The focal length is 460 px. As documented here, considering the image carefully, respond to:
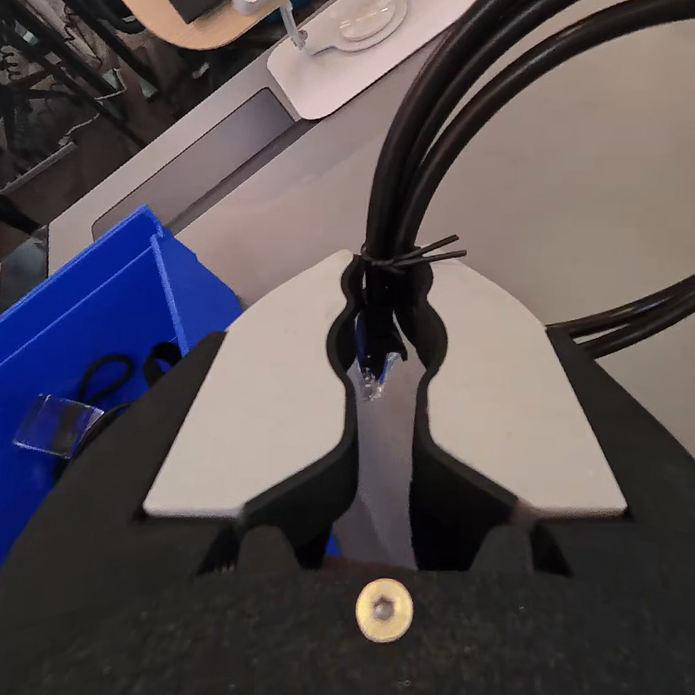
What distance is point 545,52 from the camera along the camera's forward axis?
3.14 inches

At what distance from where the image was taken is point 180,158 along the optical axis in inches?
20.28

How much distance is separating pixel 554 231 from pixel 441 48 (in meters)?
0.225

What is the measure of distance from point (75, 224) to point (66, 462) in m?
0.304

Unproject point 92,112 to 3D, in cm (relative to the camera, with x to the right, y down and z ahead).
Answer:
(-127.1, -121.2, 236.3)

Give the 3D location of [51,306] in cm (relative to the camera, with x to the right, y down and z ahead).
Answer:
(-20.3, -3.2, 34.7)

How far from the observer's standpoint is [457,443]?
7.2 centimetres

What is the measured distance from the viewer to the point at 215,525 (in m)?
0.067

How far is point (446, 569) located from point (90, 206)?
0.551 m

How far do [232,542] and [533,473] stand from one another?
4.2 centimetres

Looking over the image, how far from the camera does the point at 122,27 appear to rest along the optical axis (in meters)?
1.379

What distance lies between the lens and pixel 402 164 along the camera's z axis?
100 mm

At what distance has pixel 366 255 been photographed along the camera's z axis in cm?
11.7

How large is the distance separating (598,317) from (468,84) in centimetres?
8.3

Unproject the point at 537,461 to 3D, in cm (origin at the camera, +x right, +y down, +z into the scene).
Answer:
(2.9, 1.6, 6.9)

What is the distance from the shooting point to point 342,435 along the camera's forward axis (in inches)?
2.96

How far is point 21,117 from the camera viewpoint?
2544 mm
